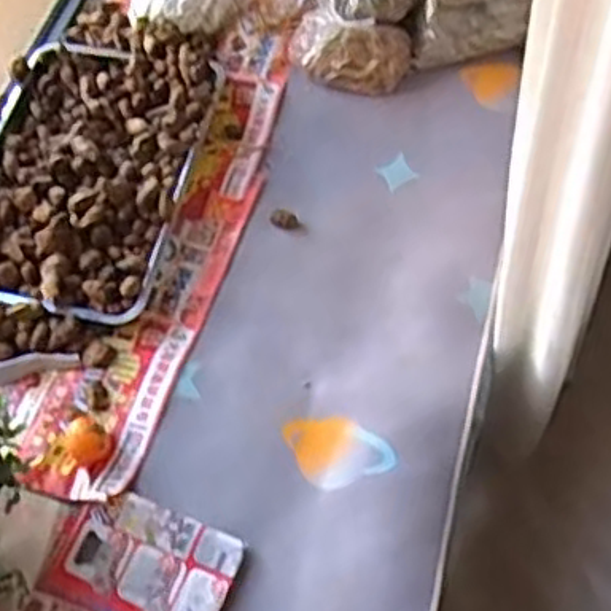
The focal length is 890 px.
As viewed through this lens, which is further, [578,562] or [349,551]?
[578,562]

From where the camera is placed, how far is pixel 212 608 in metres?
1.070

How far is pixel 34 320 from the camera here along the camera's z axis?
4.084 feet

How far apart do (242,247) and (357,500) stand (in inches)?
17.42

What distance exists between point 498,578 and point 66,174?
0.902 m

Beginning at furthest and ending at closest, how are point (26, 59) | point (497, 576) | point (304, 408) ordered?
point (26, 59)
point (497, 576)
point (304, 408)

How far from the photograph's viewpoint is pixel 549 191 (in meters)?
0.962

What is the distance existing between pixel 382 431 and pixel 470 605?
35.4 centimetres

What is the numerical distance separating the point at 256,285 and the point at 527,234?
434 mm

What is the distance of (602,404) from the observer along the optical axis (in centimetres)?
145.0

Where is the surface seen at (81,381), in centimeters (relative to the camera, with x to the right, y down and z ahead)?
(-30.8, 10.4, 122.7)

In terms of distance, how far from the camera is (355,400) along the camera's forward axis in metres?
1.188

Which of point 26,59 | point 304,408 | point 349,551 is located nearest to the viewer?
point 349,551

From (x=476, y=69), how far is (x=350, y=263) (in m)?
0.393

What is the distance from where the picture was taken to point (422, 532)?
1.082m

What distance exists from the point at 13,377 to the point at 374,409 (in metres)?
0.498

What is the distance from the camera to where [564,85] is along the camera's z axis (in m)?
0.855

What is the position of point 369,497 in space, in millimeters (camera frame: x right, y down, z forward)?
(79, 236, 1114)

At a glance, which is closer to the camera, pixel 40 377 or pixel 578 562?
pixel 40 377

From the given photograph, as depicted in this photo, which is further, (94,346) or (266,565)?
(94,346)

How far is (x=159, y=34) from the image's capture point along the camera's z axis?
1513 mm

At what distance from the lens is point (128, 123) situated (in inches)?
56.83

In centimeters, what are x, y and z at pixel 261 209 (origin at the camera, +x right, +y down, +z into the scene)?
(-6.9, -15.1, 140.1)
